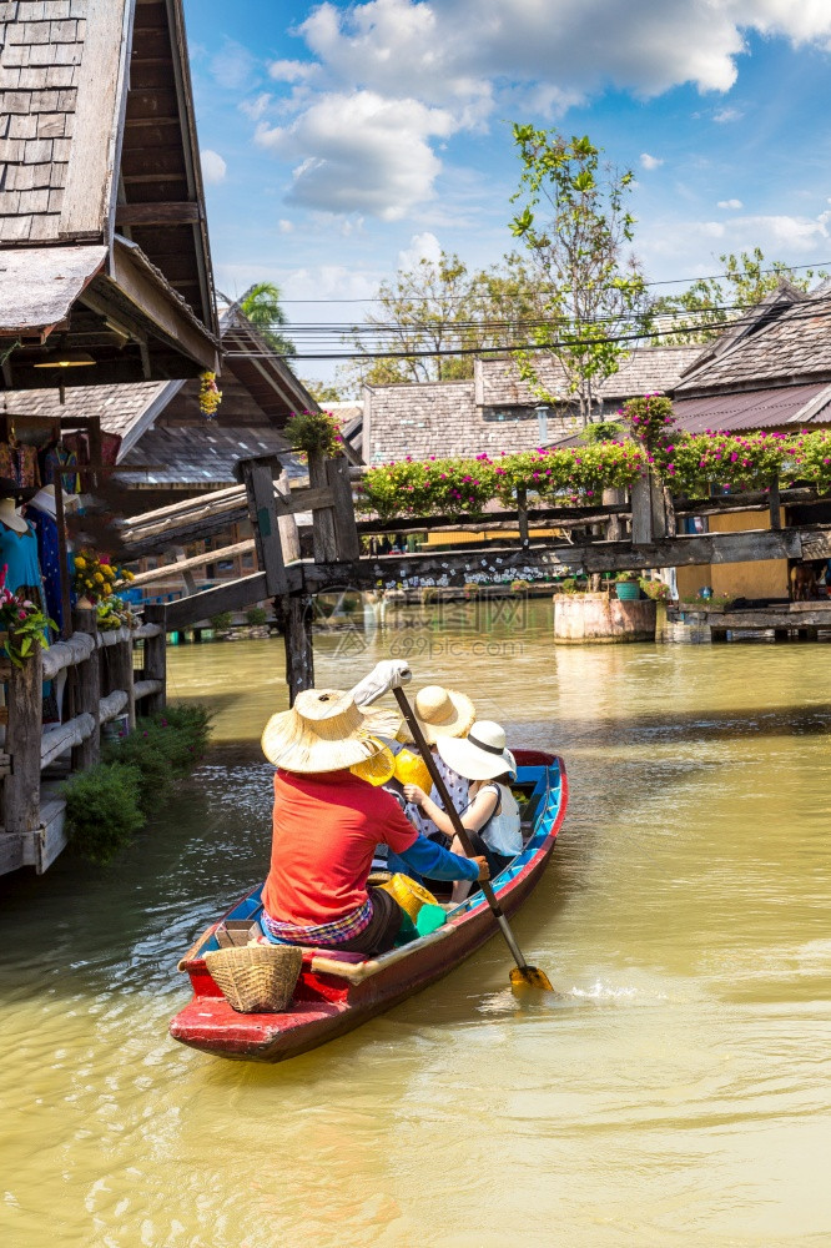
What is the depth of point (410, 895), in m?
6.758
